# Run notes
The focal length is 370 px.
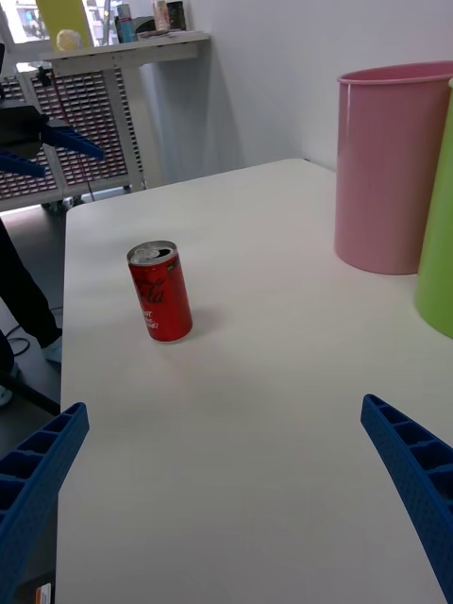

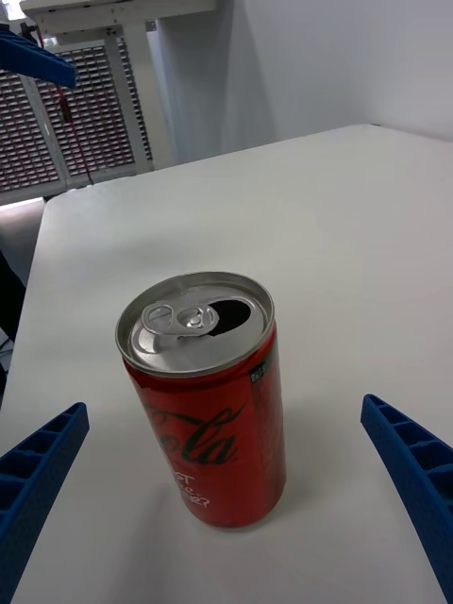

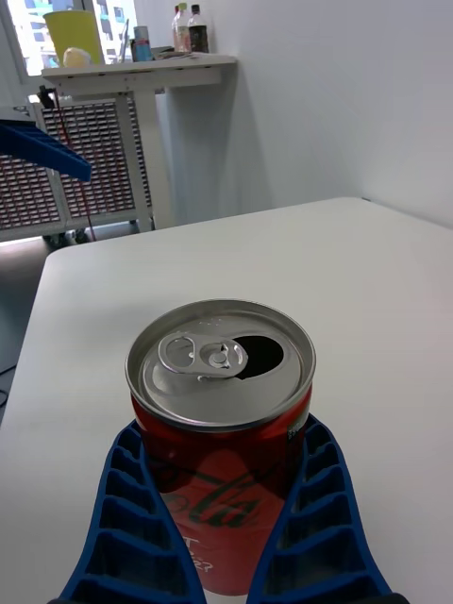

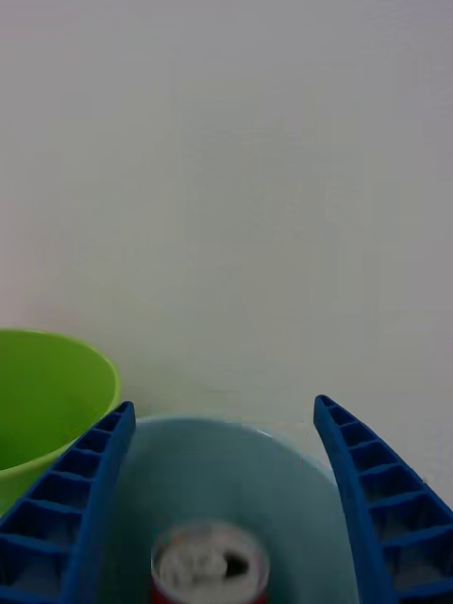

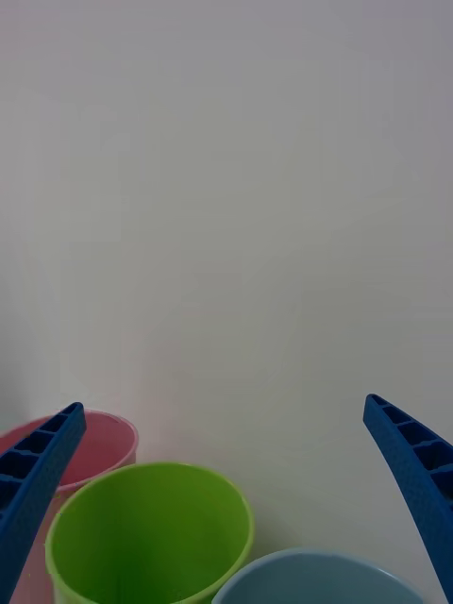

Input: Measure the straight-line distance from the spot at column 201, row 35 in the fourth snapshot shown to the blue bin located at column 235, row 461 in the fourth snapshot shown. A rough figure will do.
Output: 13 in
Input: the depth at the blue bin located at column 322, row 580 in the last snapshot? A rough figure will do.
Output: 11 in
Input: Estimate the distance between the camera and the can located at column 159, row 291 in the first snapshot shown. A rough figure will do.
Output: 15 in
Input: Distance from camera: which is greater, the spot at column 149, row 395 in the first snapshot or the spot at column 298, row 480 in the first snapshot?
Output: the spot at column 149, row 395 in the first snapshot
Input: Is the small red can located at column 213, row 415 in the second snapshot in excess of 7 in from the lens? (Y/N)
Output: N
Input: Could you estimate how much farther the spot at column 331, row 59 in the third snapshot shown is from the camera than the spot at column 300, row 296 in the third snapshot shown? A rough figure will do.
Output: 14 in
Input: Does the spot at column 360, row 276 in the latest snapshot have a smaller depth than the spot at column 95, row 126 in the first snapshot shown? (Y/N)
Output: Y
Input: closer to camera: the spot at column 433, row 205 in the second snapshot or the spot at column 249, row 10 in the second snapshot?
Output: the spot at column 433, row 205 in the second snapshot
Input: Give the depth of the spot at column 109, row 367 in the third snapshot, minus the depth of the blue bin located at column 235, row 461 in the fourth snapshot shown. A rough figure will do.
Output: 4 in
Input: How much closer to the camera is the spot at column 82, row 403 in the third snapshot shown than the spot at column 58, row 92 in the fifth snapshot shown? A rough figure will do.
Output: 12 in
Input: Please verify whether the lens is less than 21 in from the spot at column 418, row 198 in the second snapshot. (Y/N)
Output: Y
